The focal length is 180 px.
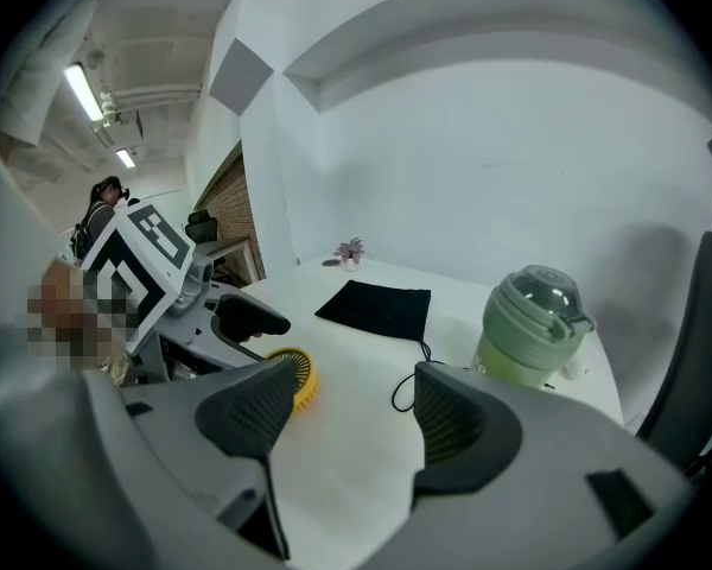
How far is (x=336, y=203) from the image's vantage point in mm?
660

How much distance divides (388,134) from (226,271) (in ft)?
9.281

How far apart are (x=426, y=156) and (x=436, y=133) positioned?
65 mm

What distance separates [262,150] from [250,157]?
0.145 metres

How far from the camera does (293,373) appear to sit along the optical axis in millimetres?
93

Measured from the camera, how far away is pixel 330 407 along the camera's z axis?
0.601 ft

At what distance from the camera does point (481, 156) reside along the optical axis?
1.015 feet

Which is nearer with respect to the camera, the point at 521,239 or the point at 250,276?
the point at 521,239

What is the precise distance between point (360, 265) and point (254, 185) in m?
0.628

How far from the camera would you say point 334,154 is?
567 millimetres

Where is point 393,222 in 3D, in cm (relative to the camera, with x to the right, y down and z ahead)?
(11.9, -19.7, 54.0)

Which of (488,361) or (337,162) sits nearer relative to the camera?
(488,361)

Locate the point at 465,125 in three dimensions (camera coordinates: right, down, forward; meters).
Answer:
(0.263, -0.377, 0.293)

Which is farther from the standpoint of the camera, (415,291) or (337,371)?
(415,291)

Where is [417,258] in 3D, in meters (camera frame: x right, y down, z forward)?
(0.191, -0.082, 0.538)

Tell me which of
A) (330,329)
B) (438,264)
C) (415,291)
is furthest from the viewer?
(438,264)

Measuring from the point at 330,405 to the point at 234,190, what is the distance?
195.4cm

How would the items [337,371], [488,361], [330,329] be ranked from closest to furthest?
[488,361]
[337,371]
[330,329]

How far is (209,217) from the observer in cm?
208.1

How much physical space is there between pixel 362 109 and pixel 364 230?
41.3cm

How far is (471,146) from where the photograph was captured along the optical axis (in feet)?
1.022

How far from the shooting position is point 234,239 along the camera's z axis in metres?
1.446

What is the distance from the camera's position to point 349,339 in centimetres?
28.0
